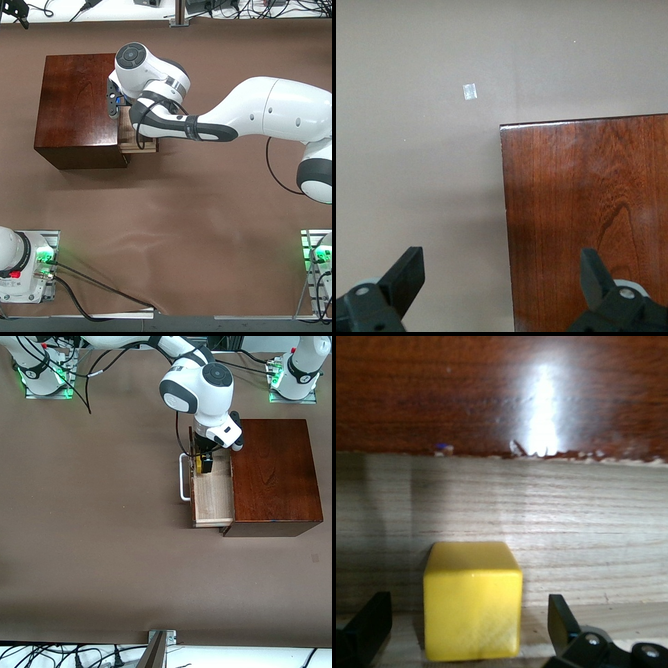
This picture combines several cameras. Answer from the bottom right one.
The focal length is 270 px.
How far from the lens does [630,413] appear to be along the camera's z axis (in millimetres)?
89

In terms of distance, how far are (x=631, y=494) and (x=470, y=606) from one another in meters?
0.13

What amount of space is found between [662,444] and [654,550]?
13.2 centimetres

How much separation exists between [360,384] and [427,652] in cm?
12.5

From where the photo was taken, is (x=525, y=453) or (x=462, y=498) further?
(x=462, y=498)

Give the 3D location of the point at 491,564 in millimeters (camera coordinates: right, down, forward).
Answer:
(-5, 33, 140)

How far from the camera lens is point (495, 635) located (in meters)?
0.14

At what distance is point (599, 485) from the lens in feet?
0.60

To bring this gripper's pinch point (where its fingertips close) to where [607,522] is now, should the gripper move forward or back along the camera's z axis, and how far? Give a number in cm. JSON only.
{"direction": "forward", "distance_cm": 2.5}

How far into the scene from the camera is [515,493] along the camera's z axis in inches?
6.89

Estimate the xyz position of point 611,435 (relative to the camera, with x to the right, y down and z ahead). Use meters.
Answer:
(0.036, -0.022, 0.089)

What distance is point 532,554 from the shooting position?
7.20 inches

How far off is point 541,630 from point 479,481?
10.1cm

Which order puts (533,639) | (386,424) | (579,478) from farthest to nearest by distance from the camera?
(579,478) → (533,639) → (386,424)

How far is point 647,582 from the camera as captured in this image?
201 mm

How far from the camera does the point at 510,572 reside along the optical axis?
13.4 centimetres

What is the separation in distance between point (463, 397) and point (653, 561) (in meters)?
0.19

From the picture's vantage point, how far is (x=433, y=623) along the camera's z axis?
13.1 cm

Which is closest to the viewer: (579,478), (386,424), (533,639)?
(386,424)

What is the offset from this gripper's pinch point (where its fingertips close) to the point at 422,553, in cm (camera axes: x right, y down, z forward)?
(-3.3, -2.7, 0.8)

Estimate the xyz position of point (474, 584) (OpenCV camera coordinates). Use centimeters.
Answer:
(-1.3, 4.1, 13.1)

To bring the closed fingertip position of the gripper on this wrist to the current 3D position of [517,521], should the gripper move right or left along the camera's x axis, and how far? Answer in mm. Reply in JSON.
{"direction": "right", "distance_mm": 28}

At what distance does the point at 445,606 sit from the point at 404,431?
8.9 centimetres

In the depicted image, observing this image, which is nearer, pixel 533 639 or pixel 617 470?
pixel 533 639

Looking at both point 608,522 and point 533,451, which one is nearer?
point 533,451

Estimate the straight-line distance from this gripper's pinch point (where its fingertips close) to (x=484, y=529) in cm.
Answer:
4.4

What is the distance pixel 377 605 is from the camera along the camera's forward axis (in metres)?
0.13
